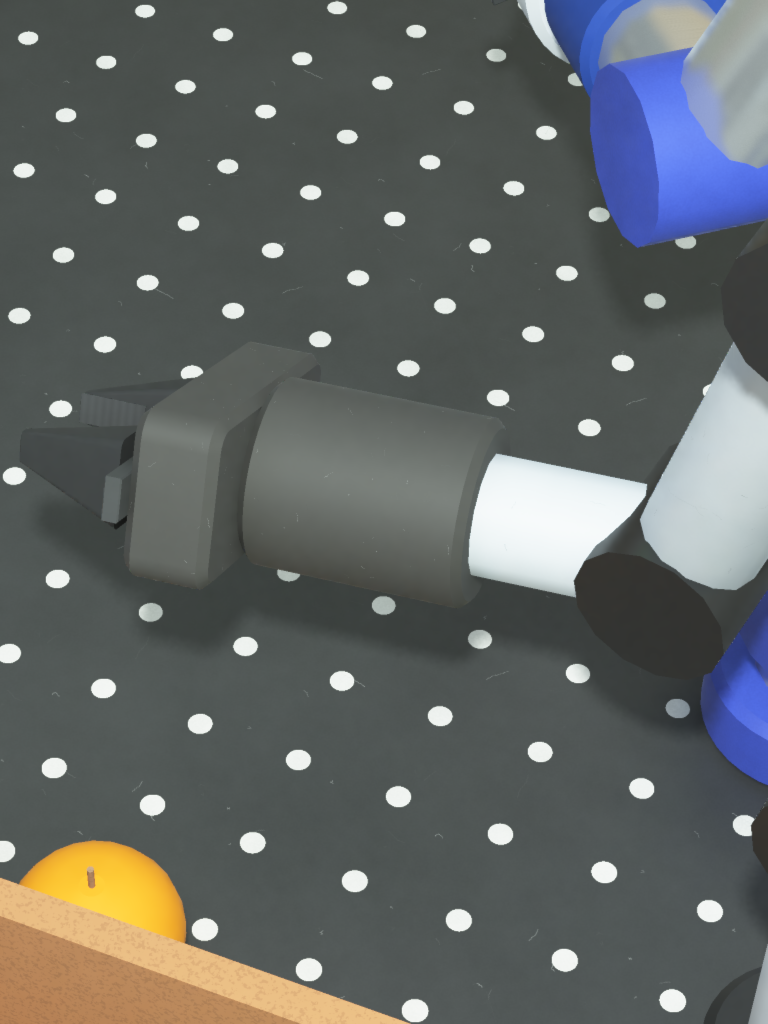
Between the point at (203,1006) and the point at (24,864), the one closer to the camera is the point at (203,1006).
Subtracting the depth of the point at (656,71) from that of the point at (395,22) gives forty-four centimetres.
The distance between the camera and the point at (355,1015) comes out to ninety centimetres.
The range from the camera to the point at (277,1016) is ninety centimetres.
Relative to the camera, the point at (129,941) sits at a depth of ninety-one centimetres.
